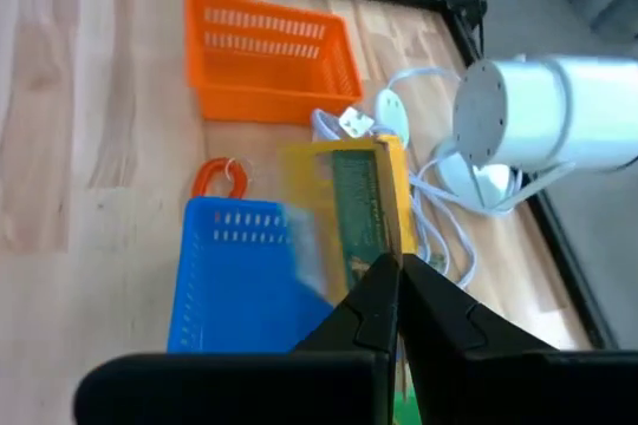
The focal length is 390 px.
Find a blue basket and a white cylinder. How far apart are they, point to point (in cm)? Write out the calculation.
Blue basket: pixel (248, 311), depth ≈ 29.3 cm
White cylinder: pixel (553, 110), depth ≈ 30.8 cm
Difference across the image ≈ 28.6 cm
Depth difference = 30.8 - 29.3 = 1.5 cm
Straight-line distance = sqrt(difference across the image^2 + depth difference^2) = sqrt(28.6^2 + 1.5^2) = 28.6 cm
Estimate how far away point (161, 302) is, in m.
0.274
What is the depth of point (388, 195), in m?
0.116
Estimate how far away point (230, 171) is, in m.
0.335
